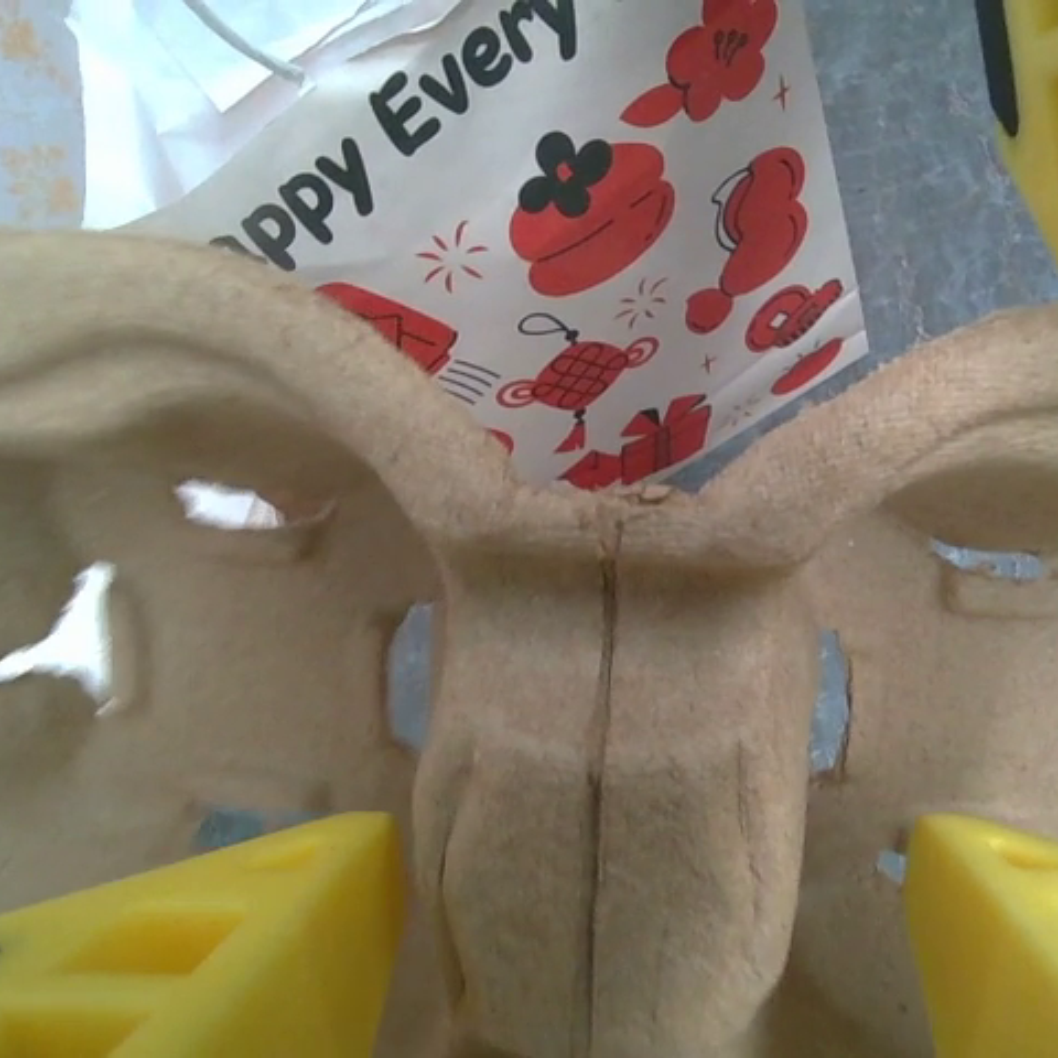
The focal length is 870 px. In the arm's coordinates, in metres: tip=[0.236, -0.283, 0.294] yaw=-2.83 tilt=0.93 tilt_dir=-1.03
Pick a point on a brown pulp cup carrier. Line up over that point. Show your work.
Brown pulp cup carrier: pixel (642, 880)
Going straight down, the gripper lands at: (650, 851)
Gap right in the image ≈ 0.006 m
Gap up in the image ≈ -0.004 m
Image right, in the arm's axes = (cos(yaw), sin(yaw)) = (cos(-2.83), sin(-2.83)) = (-0.952, -0.307)
Image up, in the arm's axes = (-sin(yaw), cos(yaw)) = (0.307, -0.952)
Move = gap right · image right + gap up · image up = 0.006 · (-0.952, -0.307) + (-0.004) · (0.307, -0.952) = (-0.007, 0.002) m
Target = tip + move = (0.236, -0.283) + (-0.007, 0.002) = (0.229, -0.281) m
Distance to move = √((-0.007)² + 0.002²) = 0.007 m
Lined up already (within 0.02 m)? 0.007 < 0.02, so yes
